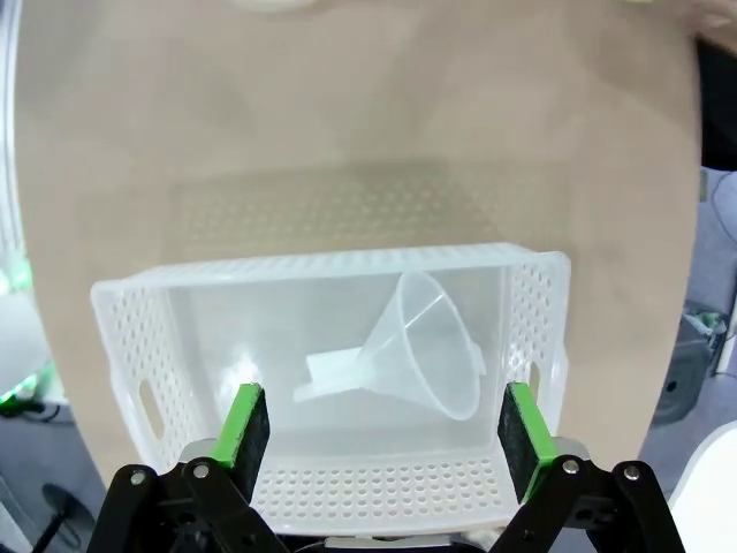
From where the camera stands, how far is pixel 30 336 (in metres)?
0.419

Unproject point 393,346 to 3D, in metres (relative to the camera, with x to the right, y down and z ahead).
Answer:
(0.017, 0.047, 0.311)

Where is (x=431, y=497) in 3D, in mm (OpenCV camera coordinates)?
(48, 172, 303)

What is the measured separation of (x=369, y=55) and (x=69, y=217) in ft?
0.874

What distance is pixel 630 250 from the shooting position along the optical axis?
28.7 cm

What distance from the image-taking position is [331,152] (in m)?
0.267

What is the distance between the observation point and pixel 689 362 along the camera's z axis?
85.1cm

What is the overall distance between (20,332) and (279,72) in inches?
18.74

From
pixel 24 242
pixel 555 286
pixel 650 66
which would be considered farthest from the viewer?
pixel 24 242

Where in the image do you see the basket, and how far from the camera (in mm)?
(323, 271), 221 mm

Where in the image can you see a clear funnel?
(420,347)

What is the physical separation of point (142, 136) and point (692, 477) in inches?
28.05

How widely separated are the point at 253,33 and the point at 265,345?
0.228 m

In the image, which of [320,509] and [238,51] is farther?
[320,509]

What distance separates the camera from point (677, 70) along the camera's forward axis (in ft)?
0.786

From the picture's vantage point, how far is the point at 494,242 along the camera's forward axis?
11.26 inches

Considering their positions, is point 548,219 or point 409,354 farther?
point 409,354

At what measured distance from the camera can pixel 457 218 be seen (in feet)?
0.921

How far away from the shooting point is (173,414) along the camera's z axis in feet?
0.975
